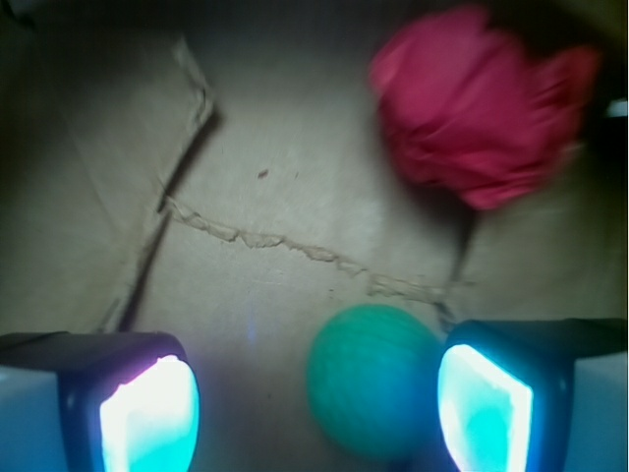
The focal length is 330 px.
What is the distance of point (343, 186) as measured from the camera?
0.383 feet

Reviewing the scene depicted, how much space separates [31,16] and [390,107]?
14.9 cm

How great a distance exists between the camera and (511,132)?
0.069 metres

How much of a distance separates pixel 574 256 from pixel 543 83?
6.6cm

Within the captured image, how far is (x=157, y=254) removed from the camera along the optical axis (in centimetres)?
11.1

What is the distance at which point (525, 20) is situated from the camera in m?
0.084

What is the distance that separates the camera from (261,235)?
11.4 centimetres

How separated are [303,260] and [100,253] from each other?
0.230ft

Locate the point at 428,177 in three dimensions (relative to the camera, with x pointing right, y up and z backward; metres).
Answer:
(0.036, 0.018, -0.090)

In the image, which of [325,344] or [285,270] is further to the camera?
[285,270]

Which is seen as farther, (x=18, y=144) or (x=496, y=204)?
(x=18, y=144)

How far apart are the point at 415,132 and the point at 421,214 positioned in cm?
4.6

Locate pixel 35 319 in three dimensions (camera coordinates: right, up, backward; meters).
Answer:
(-0.092, -0.027, -0.106)

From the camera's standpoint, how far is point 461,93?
0.223ft

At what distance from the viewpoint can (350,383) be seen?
0.254ft

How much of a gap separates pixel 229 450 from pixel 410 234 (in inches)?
3.78

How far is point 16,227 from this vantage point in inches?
4.36

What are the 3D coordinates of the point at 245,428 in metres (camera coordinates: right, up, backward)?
(-0.018, -0.062, -0.105)

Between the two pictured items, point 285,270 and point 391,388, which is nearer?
point 391,388

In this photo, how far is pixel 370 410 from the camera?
0.076 m

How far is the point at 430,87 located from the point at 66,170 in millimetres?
123
